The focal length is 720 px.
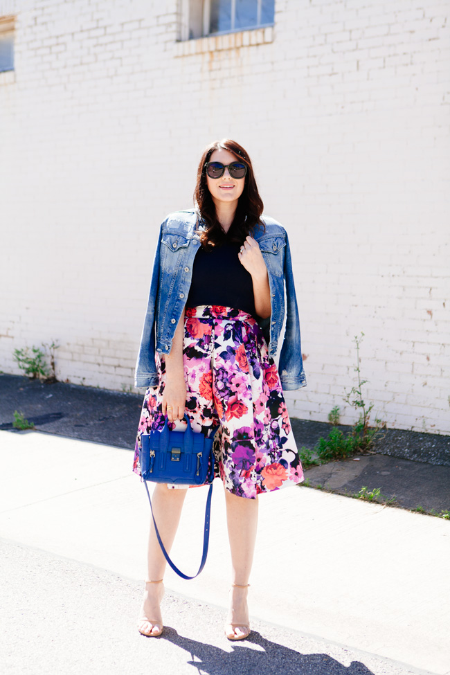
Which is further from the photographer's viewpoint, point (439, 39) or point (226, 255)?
point (439, 39)

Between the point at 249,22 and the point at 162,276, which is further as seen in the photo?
the point at 249,22

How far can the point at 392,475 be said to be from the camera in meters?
4.87

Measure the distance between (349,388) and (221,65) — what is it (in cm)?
325

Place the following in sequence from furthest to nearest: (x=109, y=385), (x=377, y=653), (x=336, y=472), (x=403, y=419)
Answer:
(x=109, y=385) → (x=403, y=419) → (x=336, y=472) → (x=377, y=653)

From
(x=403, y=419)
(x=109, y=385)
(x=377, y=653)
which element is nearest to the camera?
(x=377, y=653)

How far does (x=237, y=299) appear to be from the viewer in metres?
2.89

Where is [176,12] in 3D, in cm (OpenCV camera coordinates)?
(-47, -318, 707)

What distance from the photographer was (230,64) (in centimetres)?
674

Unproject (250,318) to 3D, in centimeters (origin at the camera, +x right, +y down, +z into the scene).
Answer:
(10, -8, 298)

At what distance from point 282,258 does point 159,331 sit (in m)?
0.59

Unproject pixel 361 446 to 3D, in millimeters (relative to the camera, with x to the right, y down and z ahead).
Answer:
(1029, 823, 5438)

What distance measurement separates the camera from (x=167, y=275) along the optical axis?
2.92 metres

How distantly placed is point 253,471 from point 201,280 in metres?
0.79

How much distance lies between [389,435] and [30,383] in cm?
432

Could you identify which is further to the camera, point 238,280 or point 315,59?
point 315,59

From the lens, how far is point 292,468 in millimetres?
2953

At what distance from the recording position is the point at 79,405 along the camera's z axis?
7.18 m

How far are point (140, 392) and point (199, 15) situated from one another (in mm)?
3852

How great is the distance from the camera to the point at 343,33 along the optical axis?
19.7 feet

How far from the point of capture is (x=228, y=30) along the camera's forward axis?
702 centimetres

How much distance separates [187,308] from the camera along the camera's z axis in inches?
115

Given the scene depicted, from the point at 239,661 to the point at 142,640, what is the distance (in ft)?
1.32
